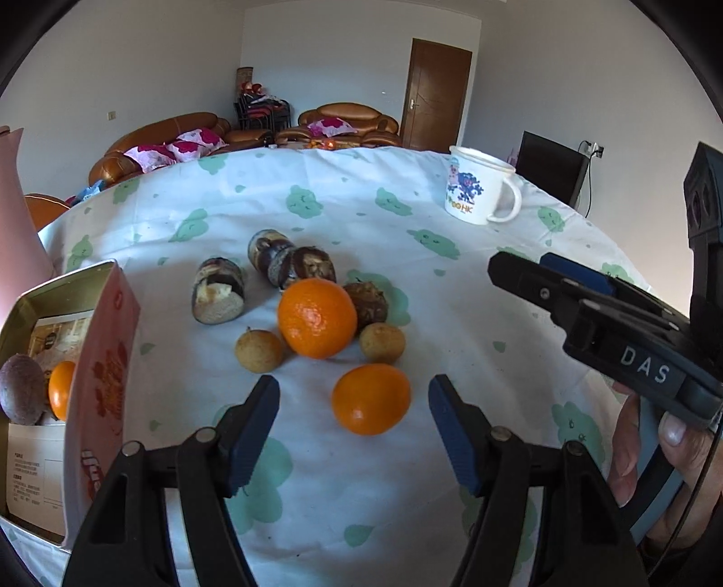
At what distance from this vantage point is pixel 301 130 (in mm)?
2808

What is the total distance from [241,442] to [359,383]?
66mm

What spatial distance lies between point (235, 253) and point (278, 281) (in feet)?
0.280

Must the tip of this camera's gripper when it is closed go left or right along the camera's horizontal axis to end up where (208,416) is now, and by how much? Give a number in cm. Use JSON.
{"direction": "left", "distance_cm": 8.0}

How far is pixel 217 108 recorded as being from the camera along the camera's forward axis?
2677 mm

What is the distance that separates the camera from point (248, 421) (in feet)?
0.254

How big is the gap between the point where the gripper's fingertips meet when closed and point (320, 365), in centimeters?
3.9

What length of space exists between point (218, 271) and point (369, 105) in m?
4.267

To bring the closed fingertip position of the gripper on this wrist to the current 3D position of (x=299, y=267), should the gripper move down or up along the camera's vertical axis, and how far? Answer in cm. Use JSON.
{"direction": "up", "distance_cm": 6.3}

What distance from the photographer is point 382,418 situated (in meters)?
0.120

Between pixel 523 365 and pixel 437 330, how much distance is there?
7.4cm

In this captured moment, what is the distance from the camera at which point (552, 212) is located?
35.1 centimetres

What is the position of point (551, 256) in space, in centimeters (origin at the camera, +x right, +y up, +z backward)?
(13.9, 3.7, -15.6)

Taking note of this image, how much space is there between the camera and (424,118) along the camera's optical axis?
3.321 m

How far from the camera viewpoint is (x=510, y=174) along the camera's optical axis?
0.982 ft

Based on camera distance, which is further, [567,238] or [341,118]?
[341,118]

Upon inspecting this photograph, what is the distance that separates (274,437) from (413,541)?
0.288 feet

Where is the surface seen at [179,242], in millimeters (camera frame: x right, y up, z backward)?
(-192, 74, -254)

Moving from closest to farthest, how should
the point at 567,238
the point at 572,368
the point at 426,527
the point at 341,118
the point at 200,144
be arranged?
the point at 426,527 < the point at 572,368 < the point at 567,238 < the point at 200,144 < the point at 341,118

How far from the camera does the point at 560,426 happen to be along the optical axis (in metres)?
0.137

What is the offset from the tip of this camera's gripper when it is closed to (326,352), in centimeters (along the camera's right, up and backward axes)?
(-1.5, 1.0, -2.4)

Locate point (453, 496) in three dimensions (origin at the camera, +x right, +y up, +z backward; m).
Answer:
(0.050, -0.094, -0.109)

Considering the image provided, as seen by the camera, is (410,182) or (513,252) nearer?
(513,252)

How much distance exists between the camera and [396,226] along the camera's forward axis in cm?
30.8

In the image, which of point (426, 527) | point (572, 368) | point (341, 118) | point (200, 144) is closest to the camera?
point (426, 527)

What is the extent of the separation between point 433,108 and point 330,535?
178.46 inches

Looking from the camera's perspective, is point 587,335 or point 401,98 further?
point 401,98
